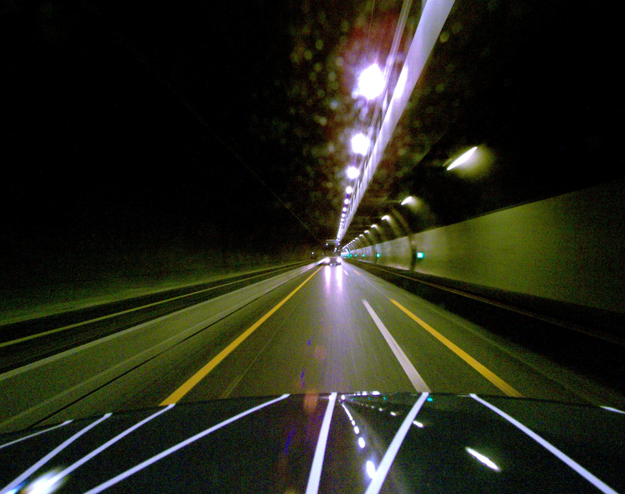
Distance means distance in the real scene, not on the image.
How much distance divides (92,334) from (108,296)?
7.09m

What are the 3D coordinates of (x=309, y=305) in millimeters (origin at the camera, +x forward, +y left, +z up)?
(9038, 69, -1957)

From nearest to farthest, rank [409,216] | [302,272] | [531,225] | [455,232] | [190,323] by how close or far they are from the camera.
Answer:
1. [190,323]
2. [531,225]
3. [455,232]
4. [409,216]
5. [302,272]

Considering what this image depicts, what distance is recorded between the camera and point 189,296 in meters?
12.5

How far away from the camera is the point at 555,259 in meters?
7.37

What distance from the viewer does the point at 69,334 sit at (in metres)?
6.75

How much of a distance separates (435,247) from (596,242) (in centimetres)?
1093

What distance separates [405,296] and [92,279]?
12.9 metres

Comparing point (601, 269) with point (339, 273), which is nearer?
point (601, 269)

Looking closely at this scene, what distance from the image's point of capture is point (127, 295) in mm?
13072

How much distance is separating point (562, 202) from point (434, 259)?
10.6 metres

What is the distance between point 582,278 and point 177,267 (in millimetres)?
19734

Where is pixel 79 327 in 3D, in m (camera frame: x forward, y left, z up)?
(7.48, 6.00, -2.10)

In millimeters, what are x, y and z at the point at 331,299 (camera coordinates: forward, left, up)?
(9973, -711, -1965)

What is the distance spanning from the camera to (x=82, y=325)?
7534 mm

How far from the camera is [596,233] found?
6.14 m

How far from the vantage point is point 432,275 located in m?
17.0

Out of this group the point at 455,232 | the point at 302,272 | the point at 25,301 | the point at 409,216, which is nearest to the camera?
the point at 25,301

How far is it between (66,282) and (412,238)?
819 inches

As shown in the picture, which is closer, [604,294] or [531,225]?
[604,294]

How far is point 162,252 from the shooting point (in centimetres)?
1695

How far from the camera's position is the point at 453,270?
14158 mm
